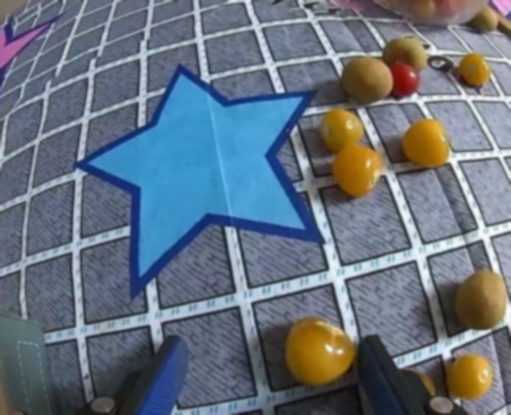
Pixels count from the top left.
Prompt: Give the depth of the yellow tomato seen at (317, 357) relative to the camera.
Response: 4 inches.

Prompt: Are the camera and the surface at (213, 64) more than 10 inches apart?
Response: No.

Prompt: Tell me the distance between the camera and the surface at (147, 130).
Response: 7 inches.

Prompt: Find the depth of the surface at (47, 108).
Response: 7 inches.

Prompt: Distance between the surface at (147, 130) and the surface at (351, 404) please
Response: 7 inches.

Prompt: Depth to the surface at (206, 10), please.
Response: 8 inches.

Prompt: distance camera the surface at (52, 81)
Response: 8 inches.

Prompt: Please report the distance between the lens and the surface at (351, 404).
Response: 4 inches.

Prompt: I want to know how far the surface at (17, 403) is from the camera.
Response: 3 inches.

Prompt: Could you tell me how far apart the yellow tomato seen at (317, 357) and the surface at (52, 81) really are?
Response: 10 inches.

